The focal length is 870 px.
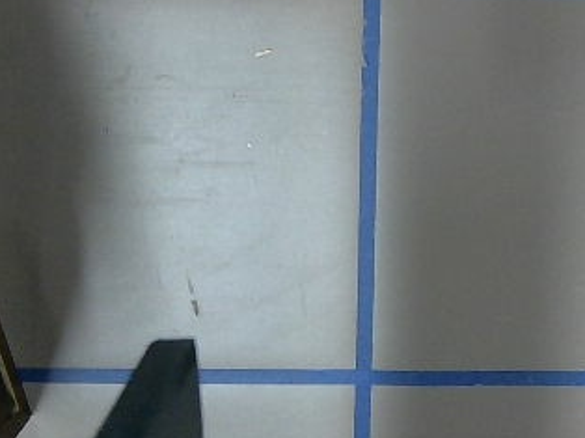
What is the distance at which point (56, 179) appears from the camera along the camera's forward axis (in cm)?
51.9

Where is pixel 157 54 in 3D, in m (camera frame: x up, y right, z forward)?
(0.092, -0.075, 0.494)

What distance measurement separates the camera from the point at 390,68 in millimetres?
485

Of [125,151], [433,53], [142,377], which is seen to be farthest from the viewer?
[125,151]

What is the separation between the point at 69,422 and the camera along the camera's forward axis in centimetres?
55.7

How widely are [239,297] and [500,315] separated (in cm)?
15.6

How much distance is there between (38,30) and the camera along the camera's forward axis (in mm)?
496

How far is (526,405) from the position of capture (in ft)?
1.749

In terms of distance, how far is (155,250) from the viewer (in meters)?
0.526

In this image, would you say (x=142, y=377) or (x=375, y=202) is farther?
(x=375, y=202)

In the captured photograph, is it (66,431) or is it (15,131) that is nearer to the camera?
(15,131)

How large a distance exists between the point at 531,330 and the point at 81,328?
0.881 feet

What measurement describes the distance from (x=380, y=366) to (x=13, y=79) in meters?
0.269

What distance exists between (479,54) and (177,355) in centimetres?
37.6

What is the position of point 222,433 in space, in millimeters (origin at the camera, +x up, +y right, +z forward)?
(-130, -41, 554)

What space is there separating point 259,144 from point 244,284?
8.5cm

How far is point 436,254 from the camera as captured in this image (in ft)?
1.680

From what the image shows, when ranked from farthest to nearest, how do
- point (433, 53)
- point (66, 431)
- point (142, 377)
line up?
point (66, 431) → point (433, 53) → point (142, 377)

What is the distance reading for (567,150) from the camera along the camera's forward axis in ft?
1.602

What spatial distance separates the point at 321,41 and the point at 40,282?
0.217 meters

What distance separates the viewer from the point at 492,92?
1.585 feet

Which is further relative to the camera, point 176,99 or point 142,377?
point 176,99

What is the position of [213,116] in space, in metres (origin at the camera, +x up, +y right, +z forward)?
(0.058, -0.045, 0.501)
